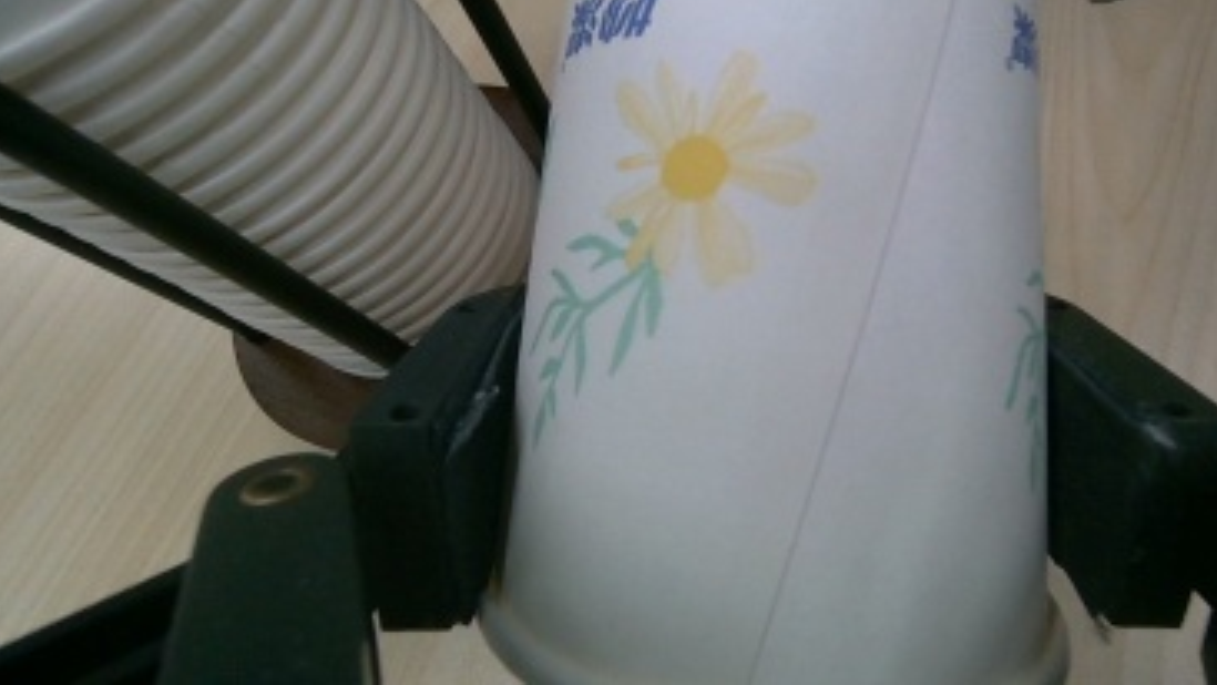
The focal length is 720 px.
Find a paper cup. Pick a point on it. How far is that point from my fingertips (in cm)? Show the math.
Where the fingertips would meet: at (746, 334), depth ≈ 11.4 cm
Paper cup: at (779, 517), depth ≈ 5.5 cm
Forward = object depth − fingertip depth = 5.5 − 11.4 = -5.9 cm
Right of the fingertips ≈ -0.2 cm
Down from the fingertips ≈ 1.0 cm
Straight-line distance = √(forward² + right² + down²) = √((-5.9)² + (-0.2)² + 1.0²) = 6.0 cm
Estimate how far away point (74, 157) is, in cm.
8.2
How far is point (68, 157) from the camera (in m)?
0.081
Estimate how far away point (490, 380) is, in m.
0.073
